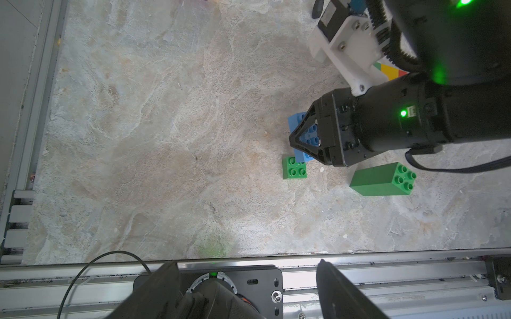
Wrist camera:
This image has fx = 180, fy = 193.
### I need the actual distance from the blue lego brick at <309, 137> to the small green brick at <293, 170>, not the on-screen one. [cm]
About 5.1 cm

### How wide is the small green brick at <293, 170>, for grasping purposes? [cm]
About 3.6 cm

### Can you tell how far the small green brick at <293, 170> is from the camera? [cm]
About 27.1 cm

